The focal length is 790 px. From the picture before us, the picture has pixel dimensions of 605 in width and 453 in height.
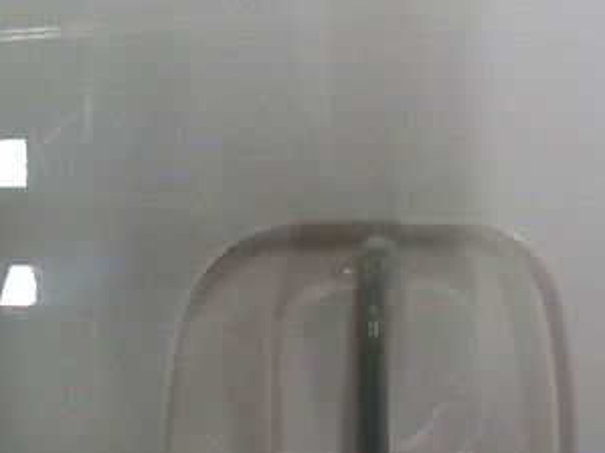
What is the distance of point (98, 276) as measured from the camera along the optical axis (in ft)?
0.819

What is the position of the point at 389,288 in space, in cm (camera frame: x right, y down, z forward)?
(2.4, 1.7, 21.0)

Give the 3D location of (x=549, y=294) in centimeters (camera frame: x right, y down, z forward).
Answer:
(8.3, 2.3, 25.5)

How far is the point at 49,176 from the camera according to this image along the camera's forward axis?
251 mm

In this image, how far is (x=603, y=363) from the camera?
10.06 inches

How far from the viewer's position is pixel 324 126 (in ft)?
0.819

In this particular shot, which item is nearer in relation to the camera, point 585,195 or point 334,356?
point 334,356

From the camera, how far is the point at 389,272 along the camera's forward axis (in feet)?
0.668

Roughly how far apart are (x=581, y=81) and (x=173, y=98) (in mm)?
131

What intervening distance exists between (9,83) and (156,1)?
5.0 cm

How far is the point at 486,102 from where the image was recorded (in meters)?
0.252

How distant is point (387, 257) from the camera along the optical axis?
206 mm

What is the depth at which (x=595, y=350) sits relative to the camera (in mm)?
256

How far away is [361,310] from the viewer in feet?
0.639

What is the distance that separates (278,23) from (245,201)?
5.6cm

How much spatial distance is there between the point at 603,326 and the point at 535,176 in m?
0.057

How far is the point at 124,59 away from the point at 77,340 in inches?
3.39

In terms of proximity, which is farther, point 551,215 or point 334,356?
point 551,215

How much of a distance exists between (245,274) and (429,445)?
76 mm

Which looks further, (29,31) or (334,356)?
(29,31)

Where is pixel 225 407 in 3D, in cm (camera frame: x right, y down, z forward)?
(-2.2, 5.4, 23.5)
